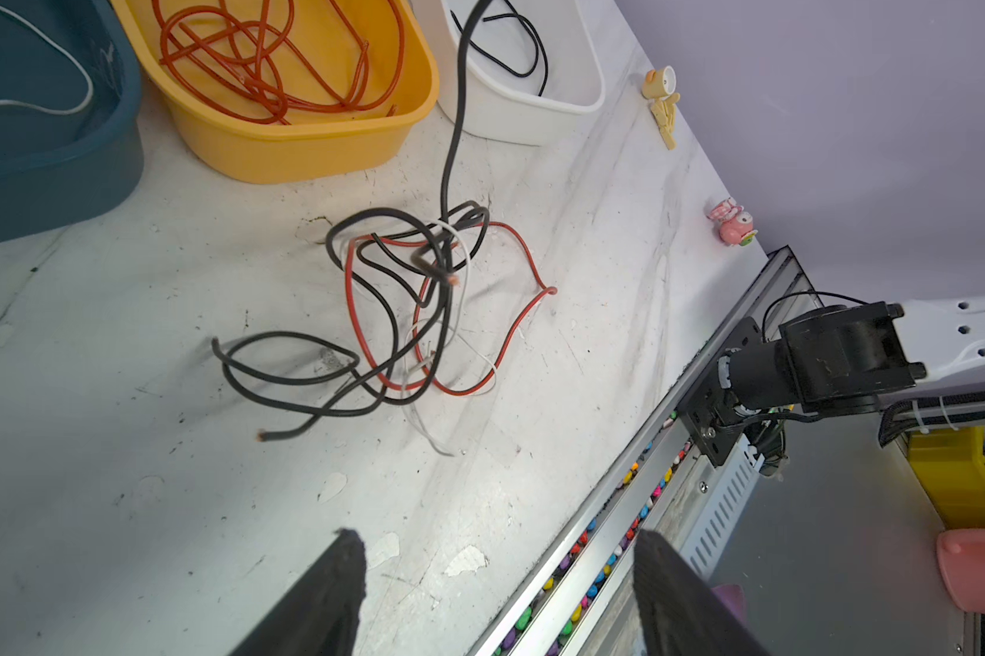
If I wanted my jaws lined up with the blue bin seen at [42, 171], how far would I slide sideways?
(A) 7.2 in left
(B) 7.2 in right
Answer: A
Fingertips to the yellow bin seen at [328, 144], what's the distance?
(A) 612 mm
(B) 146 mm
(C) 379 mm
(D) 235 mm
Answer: D
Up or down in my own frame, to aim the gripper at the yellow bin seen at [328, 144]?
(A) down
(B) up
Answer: B
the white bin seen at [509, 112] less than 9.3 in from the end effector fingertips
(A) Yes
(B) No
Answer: B
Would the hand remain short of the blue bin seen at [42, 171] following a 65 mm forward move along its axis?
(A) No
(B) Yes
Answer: B
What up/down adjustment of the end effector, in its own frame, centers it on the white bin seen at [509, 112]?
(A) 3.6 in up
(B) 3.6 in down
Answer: A
